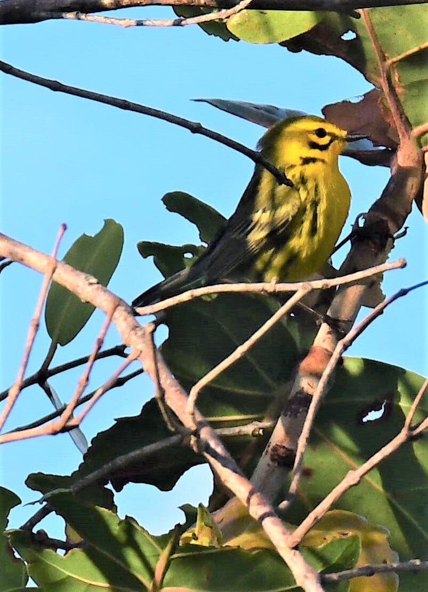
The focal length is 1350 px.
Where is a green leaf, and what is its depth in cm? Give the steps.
Position in the image: (92, 264)
Edges: (52, 340), (113, 220)
Span in the image = sqrt((113 - 52)^2 + (340 - 220)^2) = 135 px
True span: about 5.1 cm
Distance = focal length * true span / span in the image = 1350 * 5.1 / 135 = 51.0 cm
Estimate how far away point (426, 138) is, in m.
0.547
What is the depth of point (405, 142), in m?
0.548
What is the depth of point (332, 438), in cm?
51.9
